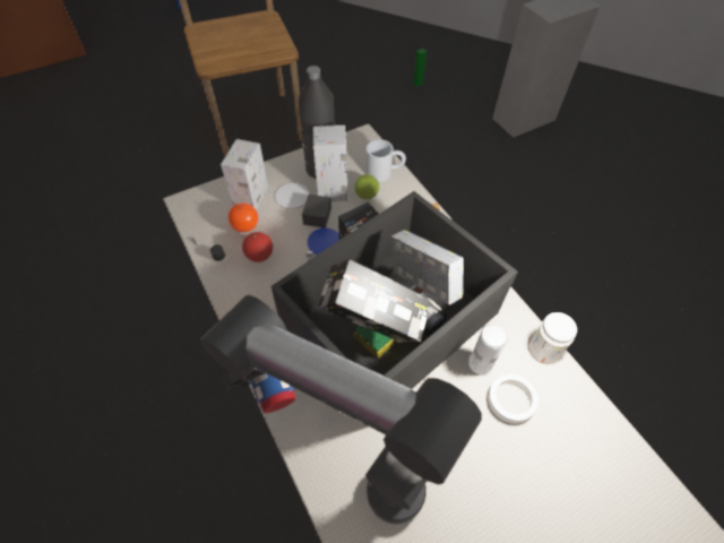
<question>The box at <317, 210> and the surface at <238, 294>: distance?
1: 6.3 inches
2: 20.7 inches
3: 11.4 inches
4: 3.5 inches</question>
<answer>3: 11.4 inches</answer>
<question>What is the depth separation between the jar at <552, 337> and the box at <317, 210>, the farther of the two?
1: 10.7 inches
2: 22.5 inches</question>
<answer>1: 10.7 inches</answer>
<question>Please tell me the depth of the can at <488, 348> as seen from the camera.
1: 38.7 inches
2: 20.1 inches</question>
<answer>1: 38.7 inches</answer>
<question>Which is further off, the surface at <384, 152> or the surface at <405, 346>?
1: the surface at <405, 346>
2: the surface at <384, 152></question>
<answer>2: the surface at <384, 152></answer>
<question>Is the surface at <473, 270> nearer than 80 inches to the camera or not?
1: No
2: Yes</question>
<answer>2: Yes</answer>
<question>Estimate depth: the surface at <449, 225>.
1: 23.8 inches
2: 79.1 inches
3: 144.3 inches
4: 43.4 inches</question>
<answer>4: 43.4 inches</answer>
